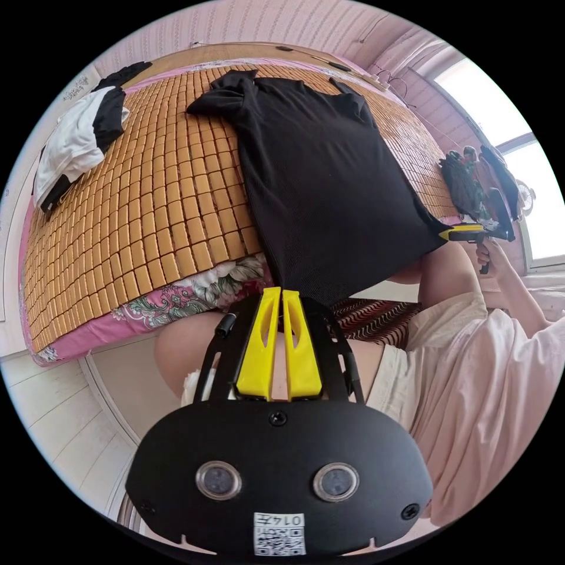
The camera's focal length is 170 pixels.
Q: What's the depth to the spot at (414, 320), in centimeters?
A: I'd say 30.7 centimeters.
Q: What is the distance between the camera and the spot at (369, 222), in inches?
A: I'd say 11.6 inches.
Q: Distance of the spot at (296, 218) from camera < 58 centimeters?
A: yes
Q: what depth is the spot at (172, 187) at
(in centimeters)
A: Depth: 20.3 centimeters.
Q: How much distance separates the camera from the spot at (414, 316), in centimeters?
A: Depth: 31.5 centimeters.
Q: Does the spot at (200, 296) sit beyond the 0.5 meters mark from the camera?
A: no
